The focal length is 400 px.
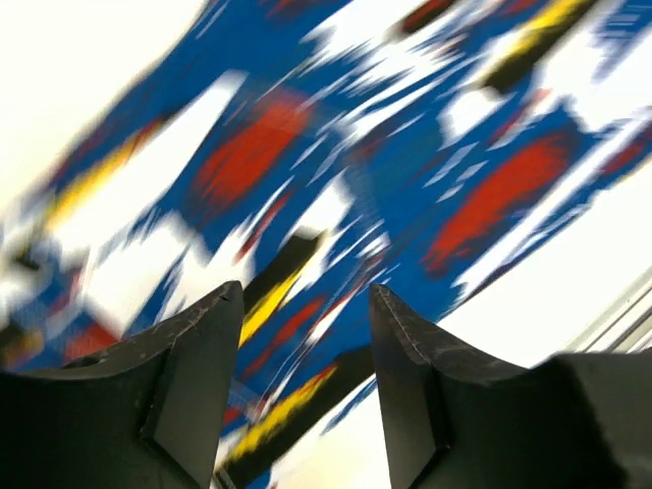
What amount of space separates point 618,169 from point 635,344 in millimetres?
143

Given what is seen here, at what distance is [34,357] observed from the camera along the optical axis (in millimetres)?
233

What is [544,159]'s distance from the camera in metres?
0.26

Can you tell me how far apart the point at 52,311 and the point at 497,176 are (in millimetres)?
282

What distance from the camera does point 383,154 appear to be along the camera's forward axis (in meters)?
0.24

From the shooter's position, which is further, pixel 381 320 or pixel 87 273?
pixel 87 273

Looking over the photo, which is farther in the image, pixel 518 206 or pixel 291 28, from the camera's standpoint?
pixel 518 206

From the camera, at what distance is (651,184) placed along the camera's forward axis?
0.928 ft

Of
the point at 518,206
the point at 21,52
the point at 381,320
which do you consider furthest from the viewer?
the point at 518,206

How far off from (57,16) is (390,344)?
236mm

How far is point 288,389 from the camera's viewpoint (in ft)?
0.85

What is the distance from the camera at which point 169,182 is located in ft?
0.73

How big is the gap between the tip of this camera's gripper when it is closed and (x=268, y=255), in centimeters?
9.3

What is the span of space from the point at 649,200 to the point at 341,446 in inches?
11.18

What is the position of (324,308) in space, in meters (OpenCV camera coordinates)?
(0.004, 0.037, 0.250)

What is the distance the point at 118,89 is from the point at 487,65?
0.695 ft

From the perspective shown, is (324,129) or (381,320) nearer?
(381,320)

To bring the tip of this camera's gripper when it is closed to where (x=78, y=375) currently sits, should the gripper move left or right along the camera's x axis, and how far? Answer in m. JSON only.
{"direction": "left", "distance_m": 0.032}

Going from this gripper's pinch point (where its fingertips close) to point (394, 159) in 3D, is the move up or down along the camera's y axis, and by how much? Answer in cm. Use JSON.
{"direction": "up", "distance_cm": 7.0}

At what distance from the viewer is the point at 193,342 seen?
0.09 m

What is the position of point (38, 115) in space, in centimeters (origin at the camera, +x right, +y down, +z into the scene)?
(-15.1, -7.1, 21.3)

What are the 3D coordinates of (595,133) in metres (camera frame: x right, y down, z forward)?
(0.182, -0.075, 0.260)

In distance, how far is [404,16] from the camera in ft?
0.73

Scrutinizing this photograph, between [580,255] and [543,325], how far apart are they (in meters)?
0.06

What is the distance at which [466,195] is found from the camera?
25.1cm

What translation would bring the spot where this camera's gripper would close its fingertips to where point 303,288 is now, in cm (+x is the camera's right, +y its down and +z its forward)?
(-0.4, 0.8, 9.6)

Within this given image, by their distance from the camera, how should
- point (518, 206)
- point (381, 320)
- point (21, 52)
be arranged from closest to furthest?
1. point (381, 320)
2. point (21, 52)
3. point (518, 206)
